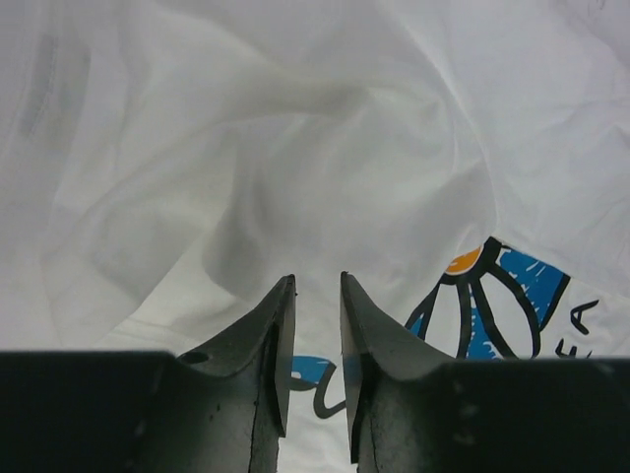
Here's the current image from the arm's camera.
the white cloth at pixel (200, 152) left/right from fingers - left: 0.048m
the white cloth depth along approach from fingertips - 0.049m
